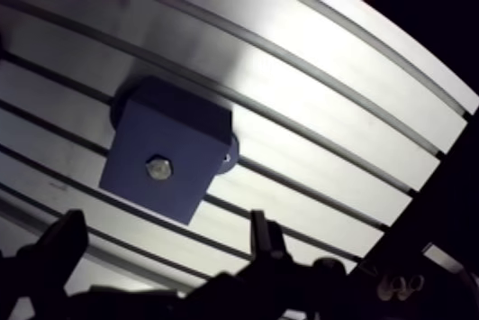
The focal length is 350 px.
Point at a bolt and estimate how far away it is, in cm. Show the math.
Location: (158, 166)
Edge pixels: (146, 168), (171, 168)
Apparent span = 171 - 146 = 25 px
Physical span ~ 1.8 cm
Distance from the camera = focal length * physical span / apparent span = 350 * 1.8 / 25 = 25.2 cm
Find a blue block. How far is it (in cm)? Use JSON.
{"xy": [173, 127], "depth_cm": 22.0}
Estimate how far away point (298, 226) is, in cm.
34.4
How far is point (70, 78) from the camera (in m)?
0.280
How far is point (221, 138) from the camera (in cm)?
22.9
